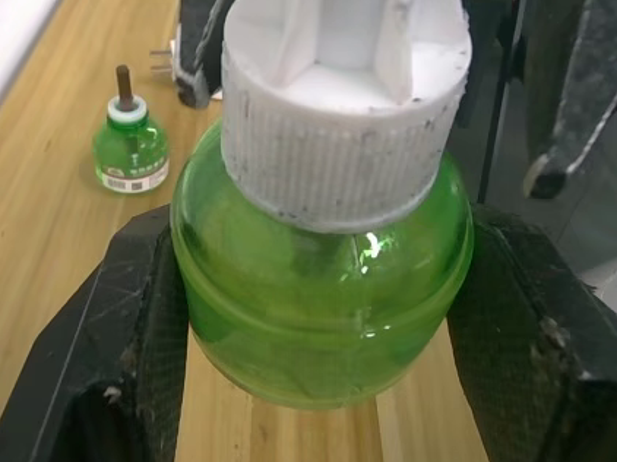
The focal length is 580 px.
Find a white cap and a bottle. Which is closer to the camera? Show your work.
White cap: at (348, 43), depth ≈ 5.7 cm
Bottle: at (130, 145), depth ≈ 33.5 cm
Depths: 5.7 < 33.5
Closer to the camera: white cap
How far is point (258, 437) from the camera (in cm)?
24.7
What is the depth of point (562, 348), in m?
0.060
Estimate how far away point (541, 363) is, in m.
0.062
